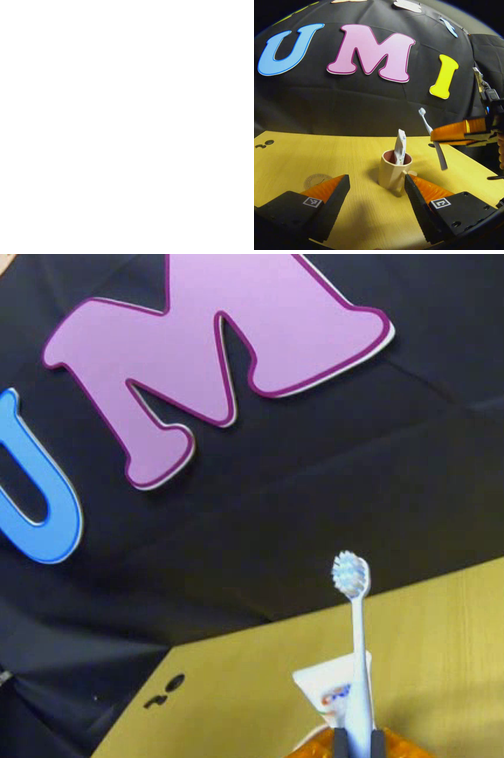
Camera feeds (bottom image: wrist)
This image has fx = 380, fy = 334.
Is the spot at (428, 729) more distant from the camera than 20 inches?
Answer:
no
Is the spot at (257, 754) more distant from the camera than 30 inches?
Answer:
no
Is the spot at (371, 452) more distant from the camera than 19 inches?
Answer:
no
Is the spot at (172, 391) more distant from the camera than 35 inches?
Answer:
no
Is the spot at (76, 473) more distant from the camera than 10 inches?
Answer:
yes
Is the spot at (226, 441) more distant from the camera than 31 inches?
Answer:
no
